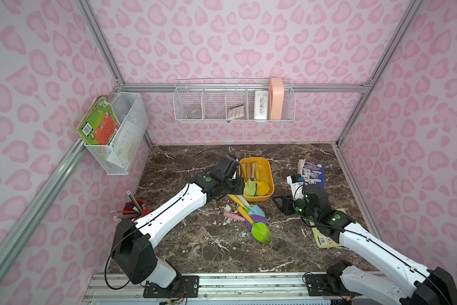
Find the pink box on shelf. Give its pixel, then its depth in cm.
(277, 90), 82.6 cm
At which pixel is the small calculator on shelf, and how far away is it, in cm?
(237, 111), 96.4 cm
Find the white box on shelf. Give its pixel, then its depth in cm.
(261, 97), 93.5 cm
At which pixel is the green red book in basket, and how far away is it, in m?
(99, 124), 0.733 m
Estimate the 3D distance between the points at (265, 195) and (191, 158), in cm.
48.8
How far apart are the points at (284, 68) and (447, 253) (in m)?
0.914
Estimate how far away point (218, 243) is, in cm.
85.4
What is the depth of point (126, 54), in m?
0.870
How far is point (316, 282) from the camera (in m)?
0.749
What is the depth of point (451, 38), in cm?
63.7
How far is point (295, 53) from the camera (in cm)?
88.1
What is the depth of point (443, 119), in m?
0.667
